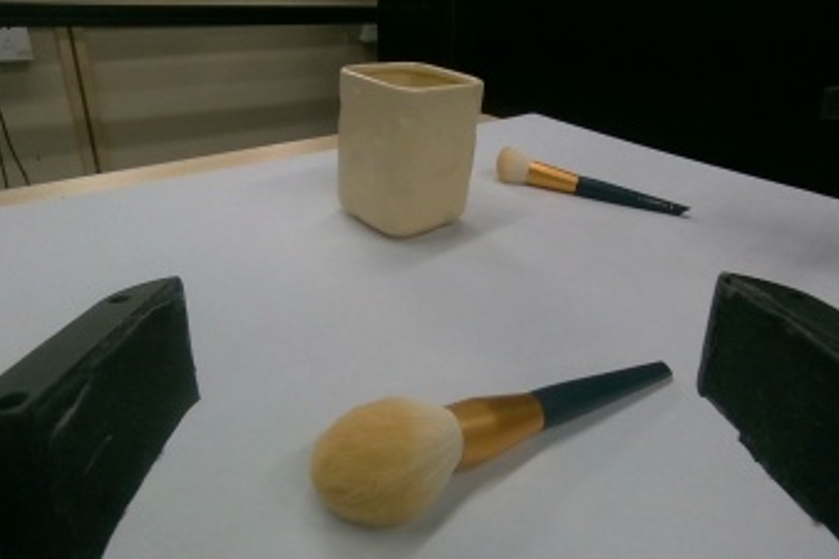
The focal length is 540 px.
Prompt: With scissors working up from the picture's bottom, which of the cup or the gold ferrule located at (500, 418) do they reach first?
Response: the gold ferrule

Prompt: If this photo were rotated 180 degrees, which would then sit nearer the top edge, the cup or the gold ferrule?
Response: the gold ferrule

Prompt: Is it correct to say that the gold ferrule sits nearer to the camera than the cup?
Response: yes

